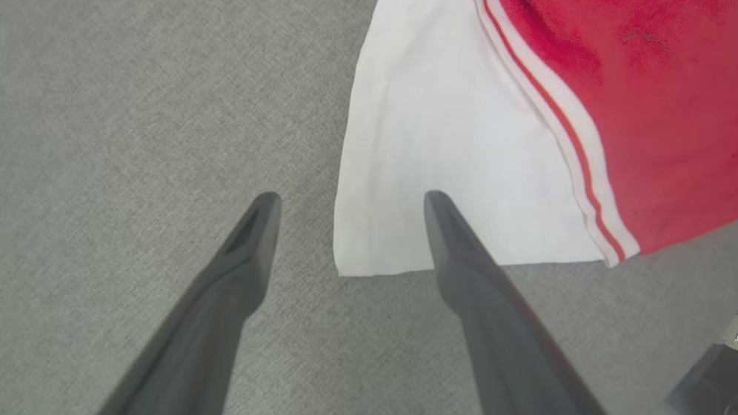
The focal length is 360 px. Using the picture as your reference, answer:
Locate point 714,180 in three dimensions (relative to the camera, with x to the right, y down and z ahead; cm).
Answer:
(16.7, -1.3, 16.9)

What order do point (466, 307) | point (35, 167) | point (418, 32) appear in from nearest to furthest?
point (466, 307) < point (418, 32) < point (35, 167)

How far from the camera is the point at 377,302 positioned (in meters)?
0.179

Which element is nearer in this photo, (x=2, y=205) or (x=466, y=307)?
(x=466, y=307)

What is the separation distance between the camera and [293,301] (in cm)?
17.9

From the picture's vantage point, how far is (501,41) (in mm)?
167

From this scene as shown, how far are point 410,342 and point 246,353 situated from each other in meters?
0.080

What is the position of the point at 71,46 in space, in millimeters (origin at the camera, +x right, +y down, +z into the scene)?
(-177, -95, 199)

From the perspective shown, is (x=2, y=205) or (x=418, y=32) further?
(x=2, y=205)

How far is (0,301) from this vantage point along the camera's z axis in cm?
19.3

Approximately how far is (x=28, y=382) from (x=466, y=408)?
0.229 metres

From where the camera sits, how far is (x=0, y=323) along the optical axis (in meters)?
0.192

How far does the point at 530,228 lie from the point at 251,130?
14.7 cm

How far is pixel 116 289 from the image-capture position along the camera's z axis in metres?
0.185

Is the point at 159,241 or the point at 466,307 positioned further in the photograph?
the point at 159,241

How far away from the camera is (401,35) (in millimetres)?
171

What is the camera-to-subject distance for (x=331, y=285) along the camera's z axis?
17.9 cm

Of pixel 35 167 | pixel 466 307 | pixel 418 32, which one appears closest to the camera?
pixel 466 307

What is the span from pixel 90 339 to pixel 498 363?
0.686ft

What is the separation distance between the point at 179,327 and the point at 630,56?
211mm

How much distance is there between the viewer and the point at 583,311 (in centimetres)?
18.0

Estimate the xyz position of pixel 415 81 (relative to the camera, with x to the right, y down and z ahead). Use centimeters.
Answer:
(2.3, -6.2, 17.4)
